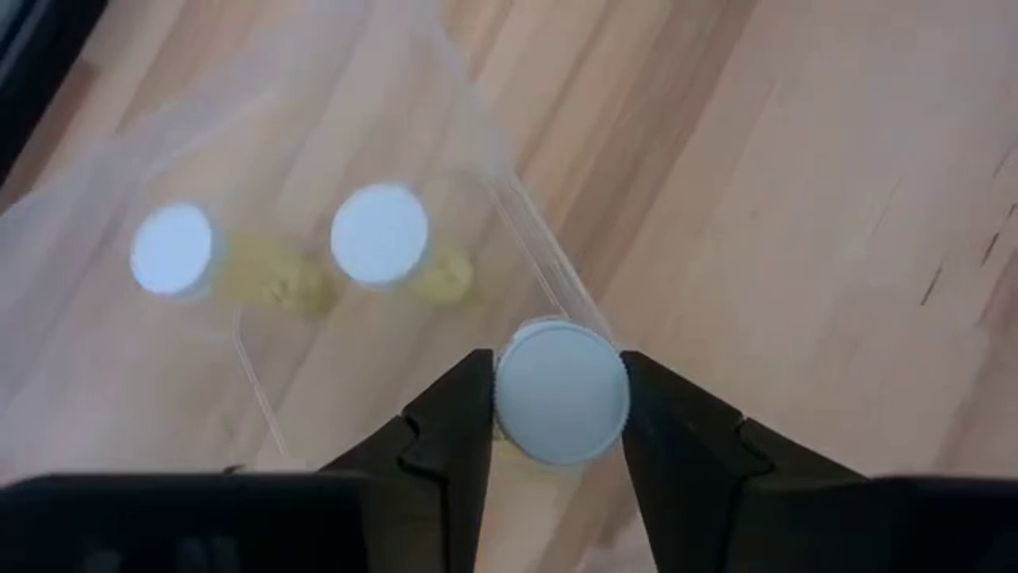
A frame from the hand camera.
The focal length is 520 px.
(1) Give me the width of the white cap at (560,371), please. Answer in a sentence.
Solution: The white cap at (560,371) has a width of 0.9 inches.
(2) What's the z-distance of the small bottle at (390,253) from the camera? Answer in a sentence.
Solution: Seen from the camera, the small bottle at (390,253) lies at a depth of 4.9 inches.
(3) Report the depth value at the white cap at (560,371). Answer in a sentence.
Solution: The camera's distance to the white cap at (560,371) comes out to 3.6 inches.
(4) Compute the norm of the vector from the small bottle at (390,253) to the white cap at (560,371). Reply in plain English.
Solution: Straight-line distance, the small bottle at (390,253) to the white cap at (560,371): 2.2 inches.
